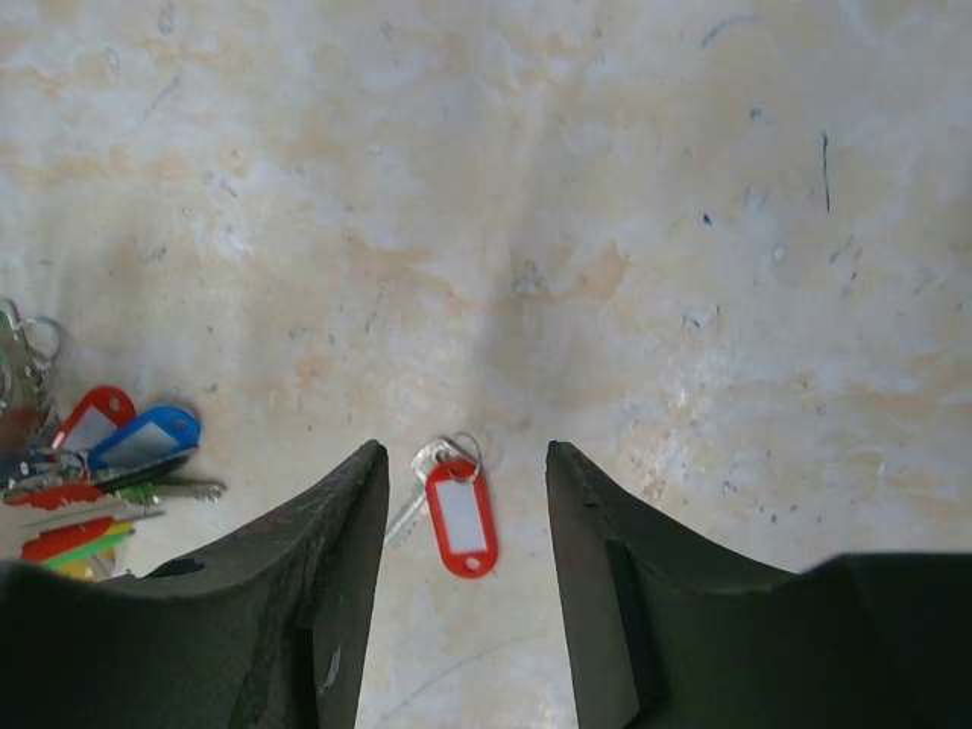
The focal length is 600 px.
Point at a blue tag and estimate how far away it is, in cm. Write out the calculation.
Pixel: (163, 432)
Edge pixels: (88, 457), (197, 419)
Apparent span = sqrt((197 - 88)**2 + (457 - 419)**2) = 115 px
True span ~ 4.7 cm
Distance = focal length * true span / apparent span = 600 * 4.7 / 115 = 24.5 cm
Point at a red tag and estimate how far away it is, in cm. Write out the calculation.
Pixel: (460, 508)
Edge pixels: (451, 460), (473, 578)
Apparent span = sqrt((473 - 451)**2 + (578 - 460)**2) = 120 px
True span ~ 4.8 cm
Distance = focal length * true span / apparent span = 600 * 4.8 / 120 = 24.0 cm
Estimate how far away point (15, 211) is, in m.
0.225
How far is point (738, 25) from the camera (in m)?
0.184
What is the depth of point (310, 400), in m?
0.226
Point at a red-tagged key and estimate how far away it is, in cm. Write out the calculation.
Pixel: (107, 409)
Edge pixels: (79, 406), (103, 439)
Apparent span = sqrt((103 - 79)**2 + (439 - 406)**2) = 41 px
True span ~ 1.6 cm
Distance = focal length * true span / apparent span = 600 * 1.6 / 41 = 23.4 cm
